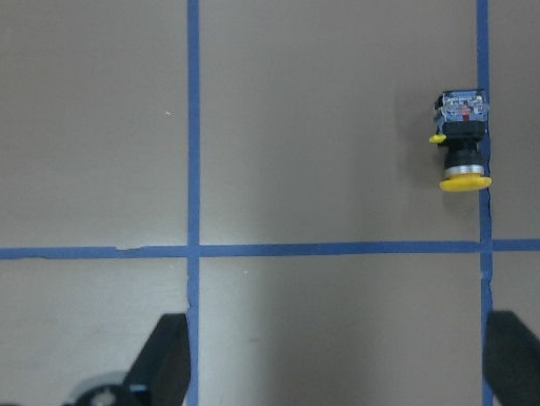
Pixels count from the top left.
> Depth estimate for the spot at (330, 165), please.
Around 15.9 inches.
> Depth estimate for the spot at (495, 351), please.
Around 5.1 inches.
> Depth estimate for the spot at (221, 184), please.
Around 16.1 inches.
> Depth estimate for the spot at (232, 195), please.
Around 16.0 inches.
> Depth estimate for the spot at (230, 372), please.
Around 15.5 inches.
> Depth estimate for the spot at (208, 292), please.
Around 15.7 inches.
